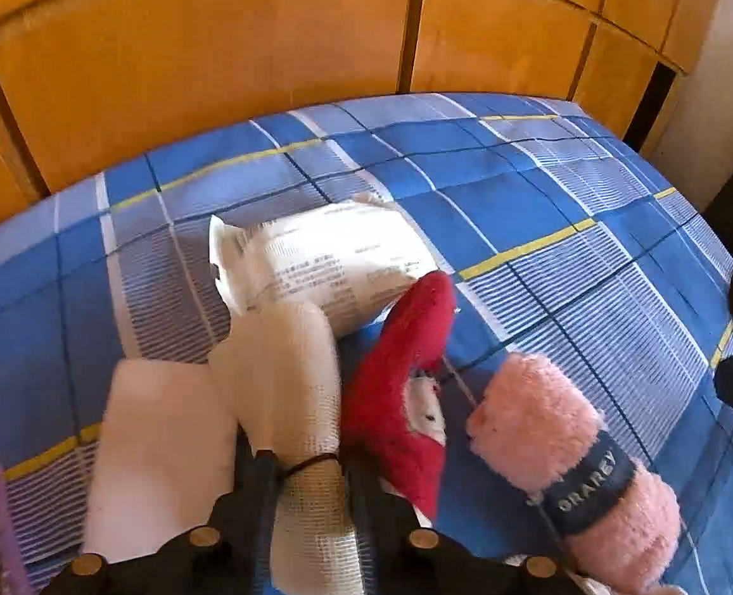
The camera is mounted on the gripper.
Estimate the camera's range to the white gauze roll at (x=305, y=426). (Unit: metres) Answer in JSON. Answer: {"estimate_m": 0.114}
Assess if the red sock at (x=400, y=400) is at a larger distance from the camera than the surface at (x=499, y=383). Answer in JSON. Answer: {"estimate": false}
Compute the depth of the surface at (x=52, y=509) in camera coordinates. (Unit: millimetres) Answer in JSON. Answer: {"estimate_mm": 107}
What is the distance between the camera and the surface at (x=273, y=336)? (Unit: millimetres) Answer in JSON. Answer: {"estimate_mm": 130}
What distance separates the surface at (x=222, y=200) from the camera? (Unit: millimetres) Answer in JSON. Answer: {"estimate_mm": 233}
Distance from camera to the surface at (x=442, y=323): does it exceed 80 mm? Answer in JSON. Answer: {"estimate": true}
